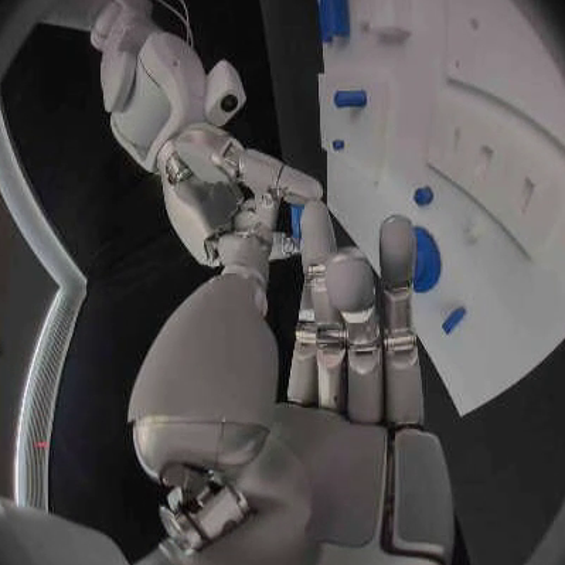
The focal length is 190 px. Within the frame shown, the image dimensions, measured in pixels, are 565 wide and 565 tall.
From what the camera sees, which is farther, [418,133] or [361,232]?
[361,232]

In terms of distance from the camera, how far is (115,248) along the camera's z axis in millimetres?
1291

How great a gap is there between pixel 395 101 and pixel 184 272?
1.116 m

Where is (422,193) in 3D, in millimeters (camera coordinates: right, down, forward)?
(126, -66, 141)

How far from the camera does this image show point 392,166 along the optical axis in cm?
18.0

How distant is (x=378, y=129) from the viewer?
173mm

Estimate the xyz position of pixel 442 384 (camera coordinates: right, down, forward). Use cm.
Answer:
(19.7, 9.8, 17.5)

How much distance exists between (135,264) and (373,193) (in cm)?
162.7

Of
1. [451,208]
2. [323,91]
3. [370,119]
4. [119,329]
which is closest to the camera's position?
[451,208]

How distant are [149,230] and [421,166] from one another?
5.424 ft

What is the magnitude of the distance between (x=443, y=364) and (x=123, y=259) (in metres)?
1.979

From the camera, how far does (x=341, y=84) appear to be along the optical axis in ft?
0.645

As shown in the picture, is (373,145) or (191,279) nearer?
(373,145)

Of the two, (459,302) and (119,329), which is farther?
(119,329)

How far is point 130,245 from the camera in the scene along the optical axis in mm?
1324

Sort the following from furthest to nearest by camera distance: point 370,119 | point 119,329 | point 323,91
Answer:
1. point 119,329
2. point 323,91
3. point 370,119

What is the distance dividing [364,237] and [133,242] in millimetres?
1718

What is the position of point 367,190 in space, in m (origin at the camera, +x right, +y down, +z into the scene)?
(0.115, -0.101, 0.238)

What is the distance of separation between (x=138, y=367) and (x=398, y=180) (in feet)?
3.521

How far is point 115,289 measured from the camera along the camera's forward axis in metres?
1.147

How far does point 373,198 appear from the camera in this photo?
23.5 cm

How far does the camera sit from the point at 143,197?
1.080 meters

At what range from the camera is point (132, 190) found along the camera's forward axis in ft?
3.298
